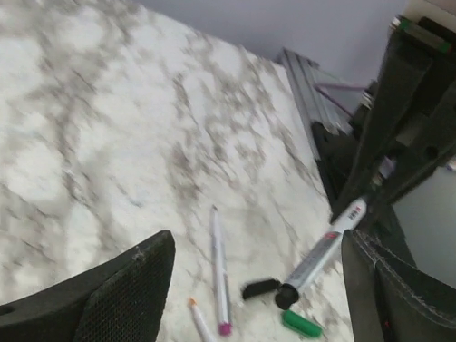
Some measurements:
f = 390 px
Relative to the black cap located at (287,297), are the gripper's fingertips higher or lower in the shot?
Higher.
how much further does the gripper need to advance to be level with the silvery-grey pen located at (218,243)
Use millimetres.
119
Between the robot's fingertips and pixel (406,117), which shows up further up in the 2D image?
Pixel (406,117).
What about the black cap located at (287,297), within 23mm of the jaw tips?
No.
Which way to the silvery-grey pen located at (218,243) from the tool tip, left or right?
left
